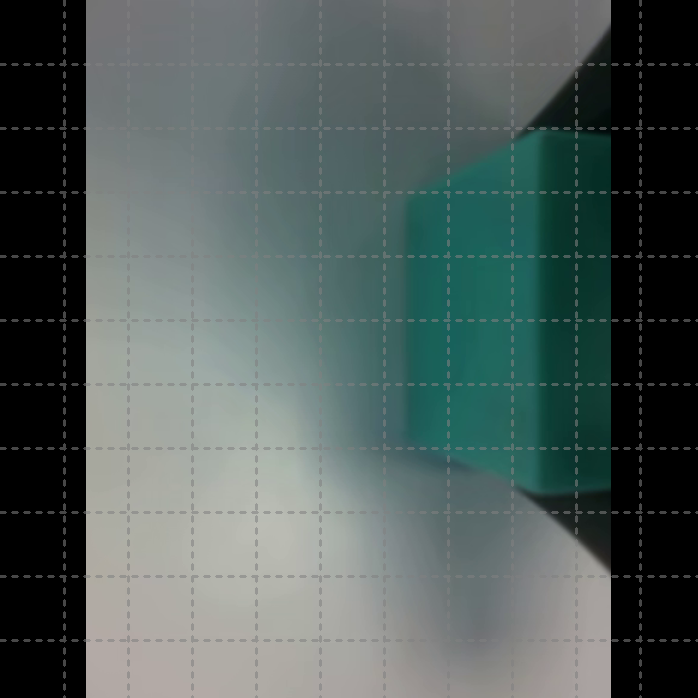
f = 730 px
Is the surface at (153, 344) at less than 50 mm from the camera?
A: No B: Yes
A
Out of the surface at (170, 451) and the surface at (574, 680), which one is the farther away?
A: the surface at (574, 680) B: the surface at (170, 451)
A
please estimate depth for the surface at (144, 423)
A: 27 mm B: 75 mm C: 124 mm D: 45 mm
C
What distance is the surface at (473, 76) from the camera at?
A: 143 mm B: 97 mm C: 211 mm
A
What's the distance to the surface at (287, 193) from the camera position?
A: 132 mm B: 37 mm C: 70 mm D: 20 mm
A
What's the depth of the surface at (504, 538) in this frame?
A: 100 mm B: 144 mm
B
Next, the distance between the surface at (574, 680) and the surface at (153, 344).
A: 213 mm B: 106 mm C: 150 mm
B
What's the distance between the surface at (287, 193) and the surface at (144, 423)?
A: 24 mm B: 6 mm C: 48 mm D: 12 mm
C
